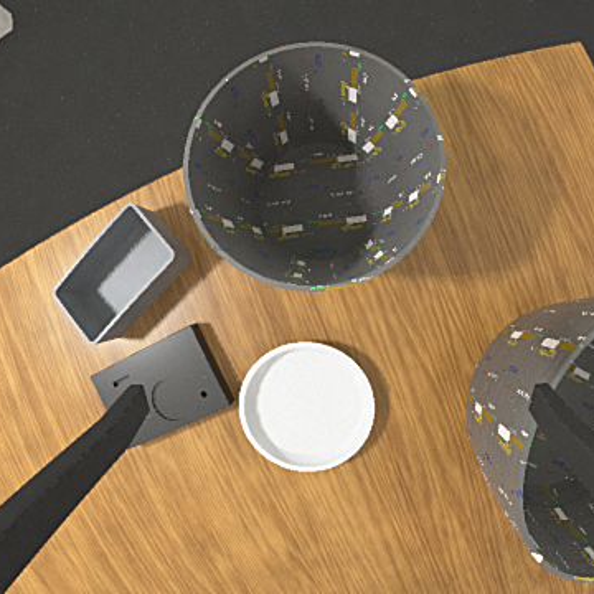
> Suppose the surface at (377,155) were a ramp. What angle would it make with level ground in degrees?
78
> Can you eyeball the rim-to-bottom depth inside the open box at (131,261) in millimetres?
48
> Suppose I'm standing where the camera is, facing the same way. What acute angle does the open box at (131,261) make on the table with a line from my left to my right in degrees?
43
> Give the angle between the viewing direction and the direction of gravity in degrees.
5
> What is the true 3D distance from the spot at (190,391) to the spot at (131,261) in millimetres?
139
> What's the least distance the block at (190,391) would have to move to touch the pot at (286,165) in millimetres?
97
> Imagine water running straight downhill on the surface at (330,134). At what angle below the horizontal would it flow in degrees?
77
